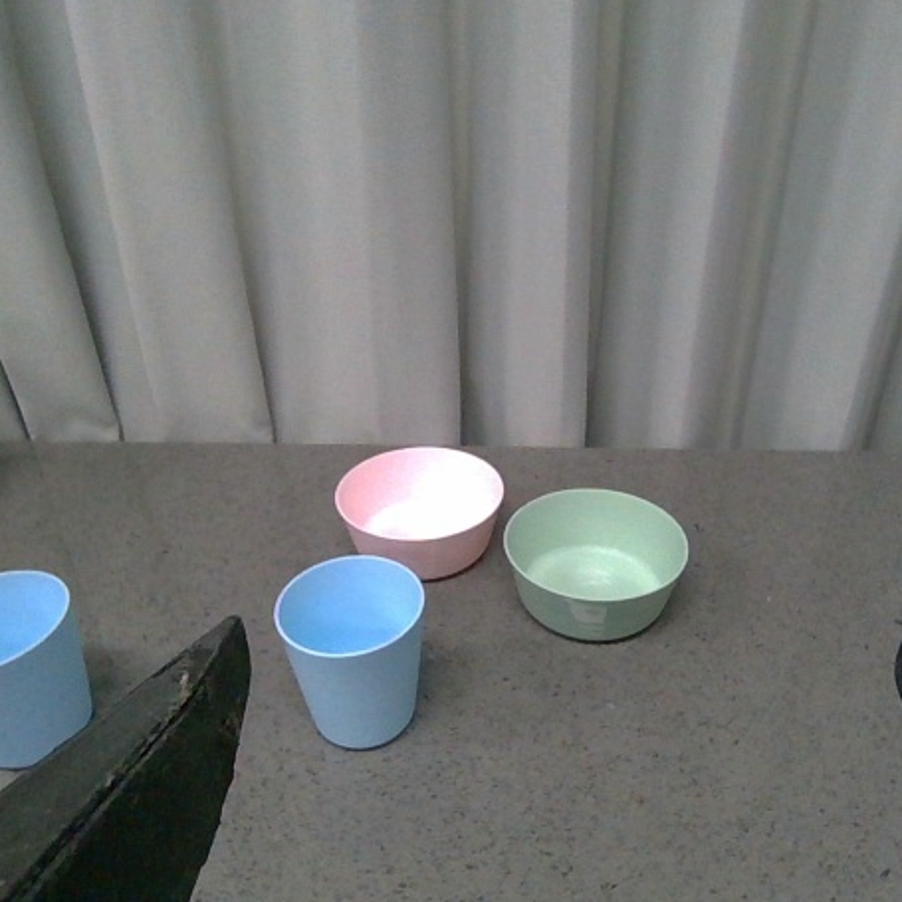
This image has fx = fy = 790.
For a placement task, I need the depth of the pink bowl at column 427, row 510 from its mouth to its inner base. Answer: 4.4 centimetres
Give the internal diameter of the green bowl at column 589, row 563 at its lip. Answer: 11.6 centimetres
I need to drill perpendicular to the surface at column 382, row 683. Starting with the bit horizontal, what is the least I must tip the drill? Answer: 7°
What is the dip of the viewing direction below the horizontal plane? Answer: 29°
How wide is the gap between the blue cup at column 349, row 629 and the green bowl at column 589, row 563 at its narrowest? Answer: 7.3 centimetres
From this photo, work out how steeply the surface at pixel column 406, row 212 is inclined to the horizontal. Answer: 87°
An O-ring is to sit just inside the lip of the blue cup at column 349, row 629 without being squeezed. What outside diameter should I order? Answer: 7.4 centimetres
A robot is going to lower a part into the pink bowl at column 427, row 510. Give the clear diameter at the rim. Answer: 11.5 centimetres
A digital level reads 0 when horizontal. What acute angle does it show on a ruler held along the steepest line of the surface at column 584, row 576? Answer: 4°
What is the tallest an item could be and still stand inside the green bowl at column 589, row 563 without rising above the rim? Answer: 4.2 centimetres
